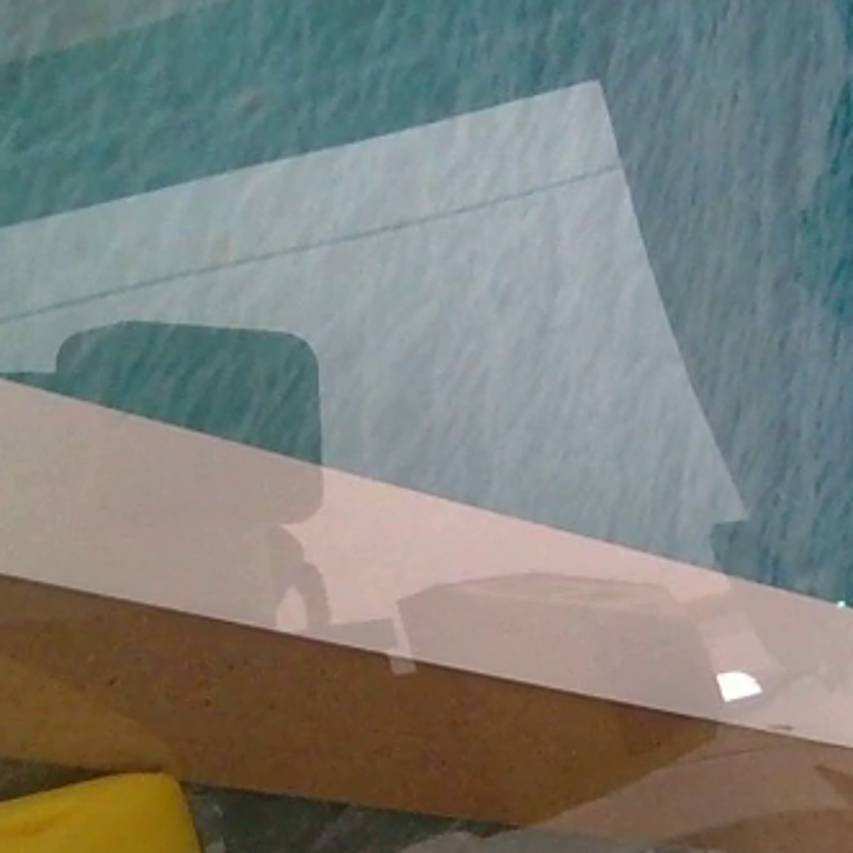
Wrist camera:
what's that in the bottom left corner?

a smooth yellow thing with a rounded corner

Camera view: the plain brown board seen at 258,712 left or right of the gripper?

left

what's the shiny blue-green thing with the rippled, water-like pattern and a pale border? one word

picture

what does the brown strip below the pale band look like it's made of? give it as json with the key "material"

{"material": "wood fiberboard"}

